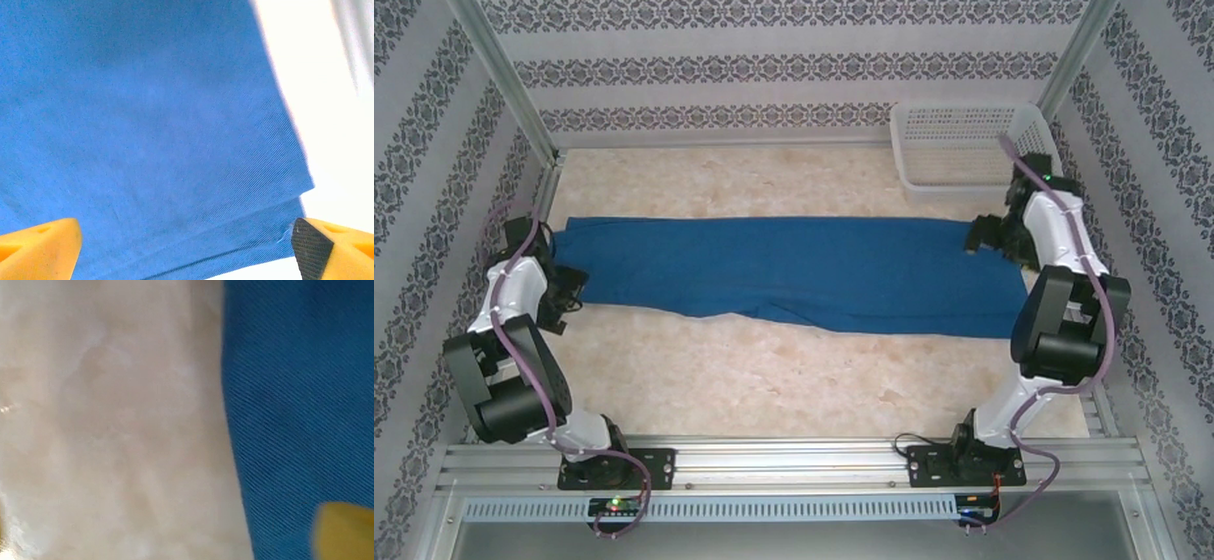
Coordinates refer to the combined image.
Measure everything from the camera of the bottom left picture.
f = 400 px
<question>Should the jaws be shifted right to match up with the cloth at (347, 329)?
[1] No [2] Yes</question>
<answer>[2] Yes</answer>
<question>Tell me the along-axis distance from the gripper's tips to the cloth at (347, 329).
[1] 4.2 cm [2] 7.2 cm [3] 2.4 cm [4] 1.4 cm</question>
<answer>[2] 7.2 cm</answer>
